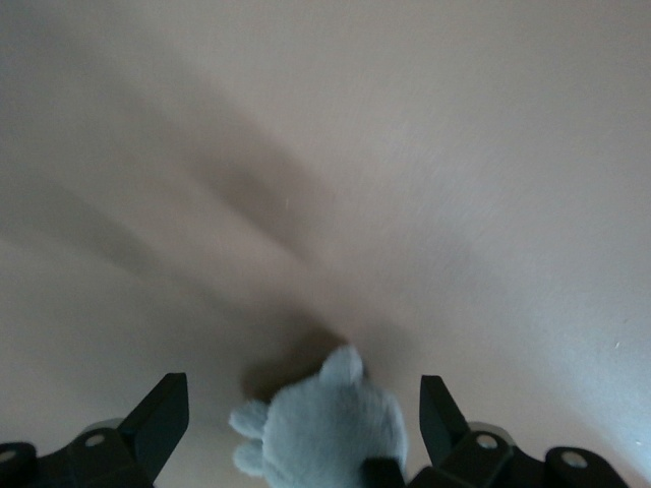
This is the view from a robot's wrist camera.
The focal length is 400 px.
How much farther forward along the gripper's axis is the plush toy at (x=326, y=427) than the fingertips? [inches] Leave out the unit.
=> 1.2
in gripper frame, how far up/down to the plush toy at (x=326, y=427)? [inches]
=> down 1.2
